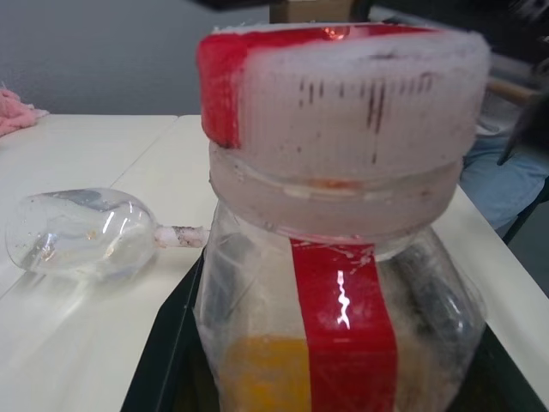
the point at (x=82, y=381) or the point at (x=539, y=334) farther away = point at (x=539, y=334)
the point at (x=128, y=233) to the point at (x=539, y=334) straight line (inches) = 11.1
viewer distance to the point at (x=33, y=109) (inches) = 24.7
line length the point at (x=82, y=381) to the point at (x=25, y=378) (inches) = 1.3
the point at (x=128, y=233) vs the point at (x=83, y=375) nearer = point at (x=83, y=375)
